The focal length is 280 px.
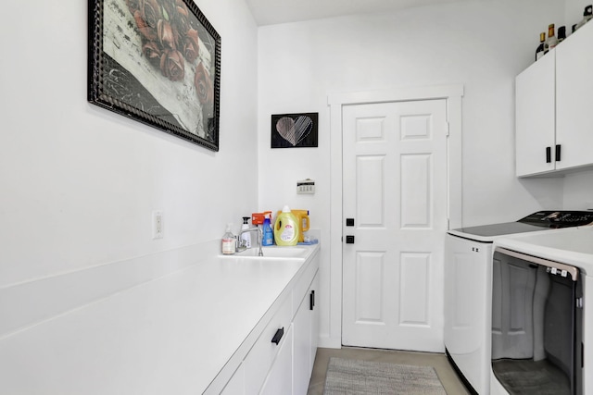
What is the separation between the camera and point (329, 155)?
2.34 meters

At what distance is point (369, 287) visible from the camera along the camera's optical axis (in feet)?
7.52

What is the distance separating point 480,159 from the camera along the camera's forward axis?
214 cm

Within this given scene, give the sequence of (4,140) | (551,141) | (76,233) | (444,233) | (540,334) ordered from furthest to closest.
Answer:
(444,233), (551,141), (540,334), (76,233), (4,140)

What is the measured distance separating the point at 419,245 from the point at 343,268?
0.63 meters

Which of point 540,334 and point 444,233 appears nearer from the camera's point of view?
point 540,334

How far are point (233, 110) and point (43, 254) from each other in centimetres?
145

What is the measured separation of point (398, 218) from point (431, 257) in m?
0.38

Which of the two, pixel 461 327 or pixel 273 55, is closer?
pixel 461 327

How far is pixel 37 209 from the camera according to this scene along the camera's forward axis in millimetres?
715

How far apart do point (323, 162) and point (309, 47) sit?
3.24ft

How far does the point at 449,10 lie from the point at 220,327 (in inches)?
106

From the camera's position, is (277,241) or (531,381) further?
(277,241)

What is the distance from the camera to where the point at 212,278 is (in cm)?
113

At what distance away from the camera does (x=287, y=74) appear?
242cm

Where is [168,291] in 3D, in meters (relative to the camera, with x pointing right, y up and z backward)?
(-0.43, -0.32, -0.95)

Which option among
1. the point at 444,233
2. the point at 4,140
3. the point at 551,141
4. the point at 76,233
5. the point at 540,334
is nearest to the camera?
the point at 4,140

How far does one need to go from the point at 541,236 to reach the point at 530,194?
863 mm

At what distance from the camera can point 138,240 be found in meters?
1.05

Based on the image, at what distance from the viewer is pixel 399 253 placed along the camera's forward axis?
225 cm

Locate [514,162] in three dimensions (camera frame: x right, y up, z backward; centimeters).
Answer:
(163, 26, -211)

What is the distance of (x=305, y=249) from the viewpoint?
1.95m

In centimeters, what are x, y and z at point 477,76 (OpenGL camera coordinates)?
(138, 93, -215)
